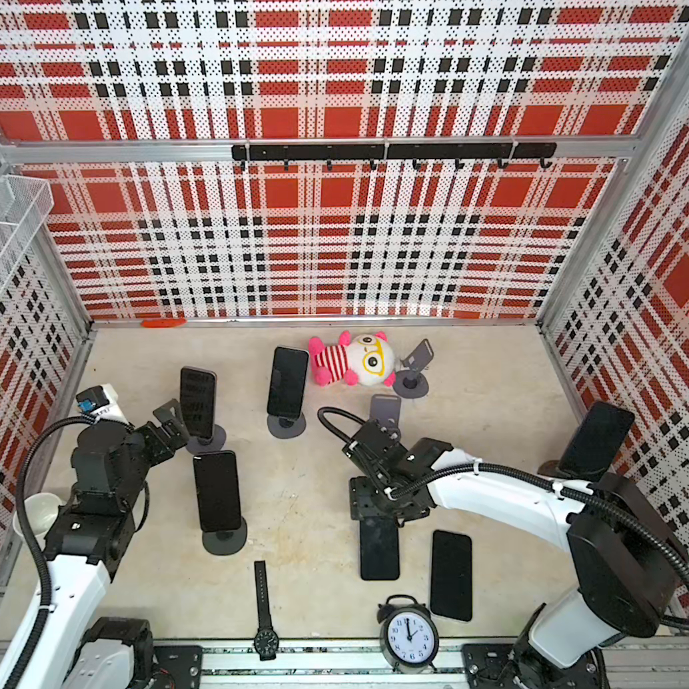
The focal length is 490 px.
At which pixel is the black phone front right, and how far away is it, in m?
(450, 556), 0.855 m
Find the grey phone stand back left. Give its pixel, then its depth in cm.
(216, 444), 101.3 cm
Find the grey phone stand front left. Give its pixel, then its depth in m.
(216, 541), 0.883 m
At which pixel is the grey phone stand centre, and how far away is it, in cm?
(385, 407), 96.1 cm
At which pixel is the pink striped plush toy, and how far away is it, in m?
(368, 359), 1.058 m
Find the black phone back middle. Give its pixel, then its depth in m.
(289, 370), 0.946 m
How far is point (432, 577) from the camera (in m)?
0.83
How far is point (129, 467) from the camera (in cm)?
61.5
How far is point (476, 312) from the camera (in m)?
1.26
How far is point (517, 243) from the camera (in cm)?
111.1
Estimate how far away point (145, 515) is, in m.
0.69
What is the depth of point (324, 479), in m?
0.97
